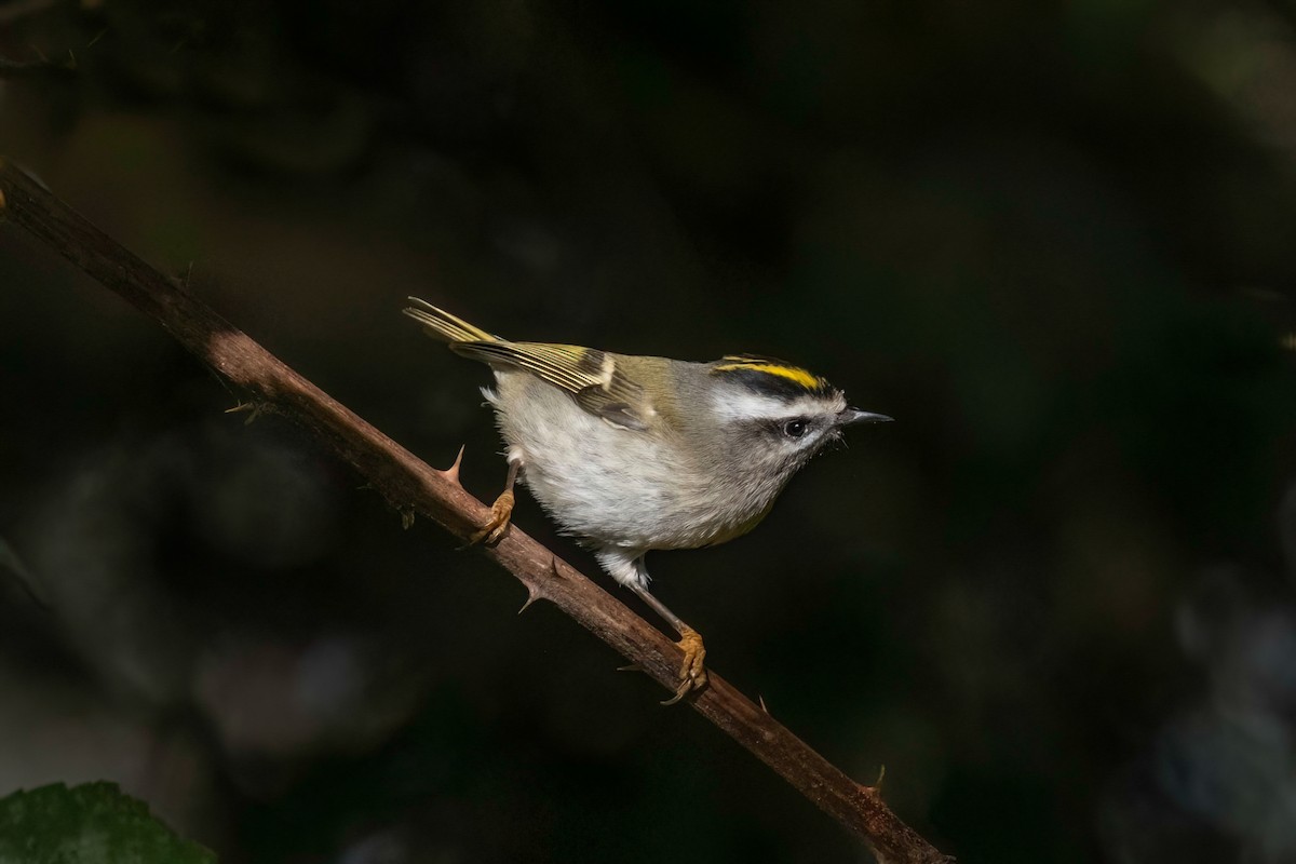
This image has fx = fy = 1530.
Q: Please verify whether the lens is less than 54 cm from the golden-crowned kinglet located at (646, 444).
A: yes
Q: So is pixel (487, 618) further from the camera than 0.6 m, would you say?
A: no
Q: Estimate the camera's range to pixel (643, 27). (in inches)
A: 10.9
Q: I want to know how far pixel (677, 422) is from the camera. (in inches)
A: 11.1
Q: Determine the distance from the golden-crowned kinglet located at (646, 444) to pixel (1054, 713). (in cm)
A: 11.8
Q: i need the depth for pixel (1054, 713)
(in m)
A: 0.329
